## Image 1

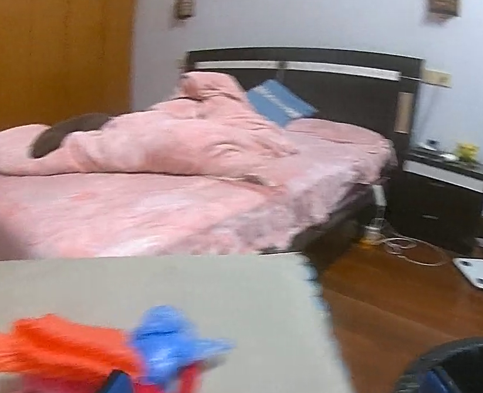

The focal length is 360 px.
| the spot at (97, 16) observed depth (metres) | 3.0 |
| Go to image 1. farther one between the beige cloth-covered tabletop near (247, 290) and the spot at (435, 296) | spot at (435, 296) |
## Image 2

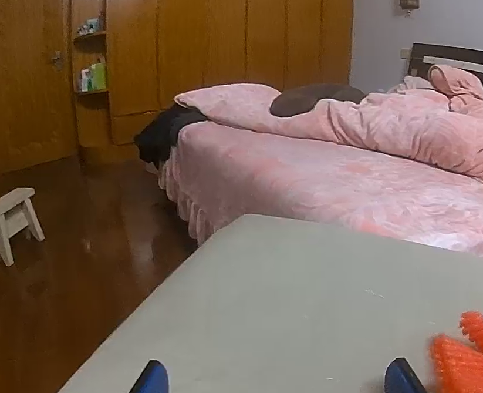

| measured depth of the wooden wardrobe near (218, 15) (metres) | 2.8 |
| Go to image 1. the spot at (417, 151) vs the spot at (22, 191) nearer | spot at (22, 191) |
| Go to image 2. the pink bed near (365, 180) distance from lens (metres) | 0.8 |
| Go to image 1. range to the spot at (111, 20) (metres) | 3.1 |
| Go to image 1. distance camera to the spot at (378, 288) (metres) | 1.4 |
